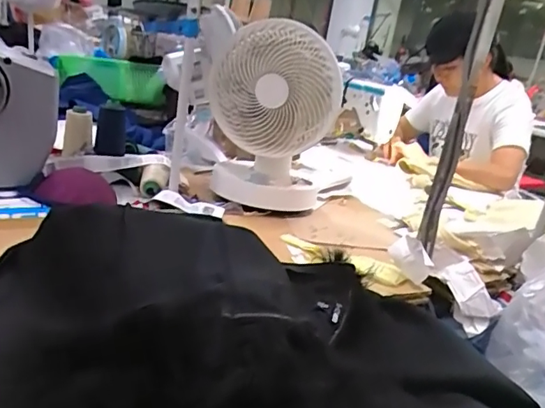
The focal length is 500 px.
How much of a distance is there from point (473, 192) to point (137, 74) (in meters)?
1.042

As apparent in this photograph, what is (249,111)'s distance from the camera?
2.647 feet

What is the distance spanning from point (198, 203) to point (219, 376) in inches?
20.50

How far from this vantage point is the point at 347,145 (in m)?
1.574

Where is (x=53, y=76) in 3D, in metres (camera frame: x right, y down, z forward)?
(-0.334, -0.196, 0.767)

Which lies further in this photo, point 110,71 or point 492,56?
point 110,71

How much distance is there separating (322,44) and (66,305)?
497mm

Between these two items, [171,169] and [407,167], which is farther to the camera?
[407,167]

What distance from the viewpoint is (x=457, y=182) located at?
4.036ft

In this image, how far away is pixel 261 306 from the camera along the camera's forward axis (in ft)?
1.287

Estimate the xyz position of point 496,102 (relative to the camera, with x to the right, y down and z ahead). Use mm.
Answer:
(608, -275, 1364)

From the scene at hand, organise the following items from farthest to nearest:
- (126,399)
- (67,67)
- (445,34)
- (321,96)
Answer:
(67,67) > (445,34) > (321,96) > (126,399)

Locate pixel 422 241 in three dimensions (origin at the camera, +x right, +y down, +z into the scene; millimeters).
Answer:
(207, 52, 695)

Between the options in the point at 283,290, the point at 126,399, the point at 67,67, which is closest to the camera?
the point at 126,399

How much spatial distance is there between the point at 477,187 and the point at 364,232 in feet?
1.791

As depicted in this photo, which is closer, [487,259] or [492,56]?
[487,259]

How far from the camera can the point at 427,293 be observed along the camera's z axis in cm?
65.3

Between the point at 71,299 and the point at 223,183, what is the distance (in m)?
0.425

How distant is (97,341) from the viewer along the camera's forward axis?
13.19 inches

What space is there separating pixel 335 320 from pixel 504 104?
1105mm

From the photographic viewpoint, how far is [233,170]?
0.935 m

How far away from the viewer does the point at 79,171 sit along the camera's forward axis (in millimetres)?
826

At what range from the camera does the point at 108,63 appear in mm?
1566
